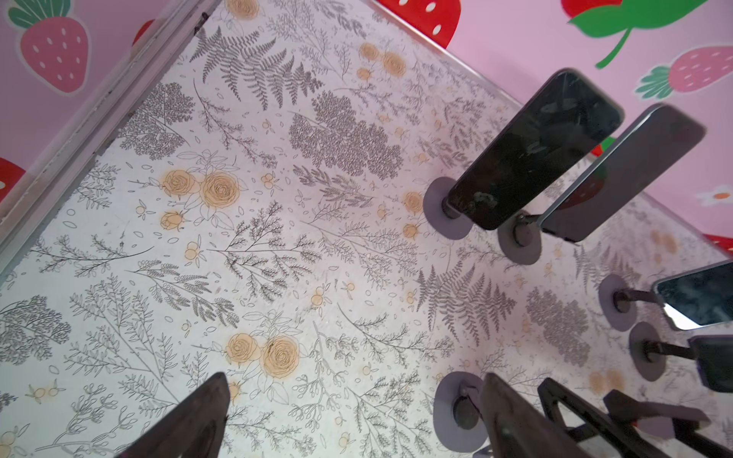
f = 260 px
Looking at the point at <626, 383> and the point at <64, 104>, the one further back is the point at <626, 383>.
From the camera's viewpoint, the closer of the point at <594, 199> and the point at <443, 133> is the point at <594, 199>.
The point at <305, 153> sits 13 inches from the camera.
